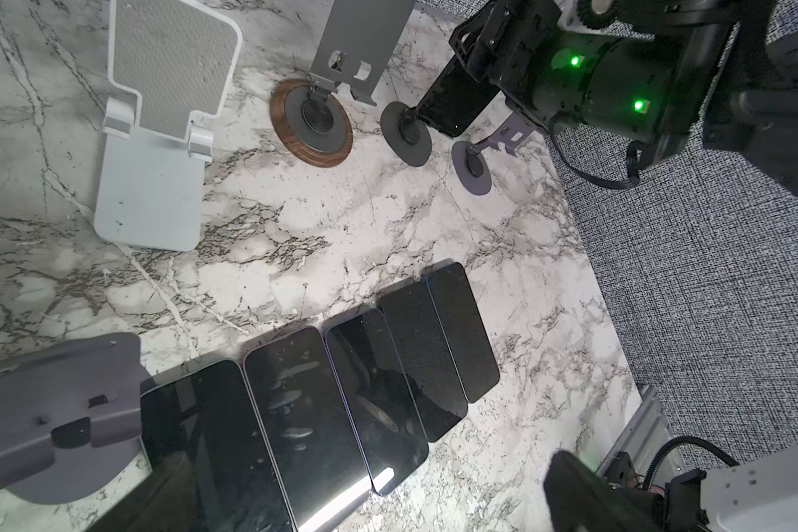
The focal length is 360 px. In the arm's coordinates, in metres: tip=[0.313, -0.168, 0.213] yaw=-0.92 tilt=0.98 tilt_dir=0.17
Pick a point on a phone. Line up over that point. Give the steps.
Phone: at (454, 98)
Spot straight below the gripper: (200, 439)
Gap right in the image ≈ 0.199 m
Gap up in the image ≈ 0.319 m
Image right, in the arm's axes = (cos(yaw), sin(yaw)) = (cos(-0.92), sin(-0.92)) = (0.606, -0.796)
Image up, in the arm's axes = (-sin(yaw), cos(yaw)) = (0.796, 0.606)
Move = gap right × image right + gap up × image up = 0.199 × (0.606, -0.796) + 0.319 × (0.796, 0.606) = (0.375, 0.035) m
New position = tip + move = (0.313, -0.168) + (0.375, 0.035) = (0.688, -0.133) m
Distance to move = √(0.375² + 0.035²) = 0.377 m
Lined up already (within 0.02 m)? 0.377 ≥ 0.02, so no
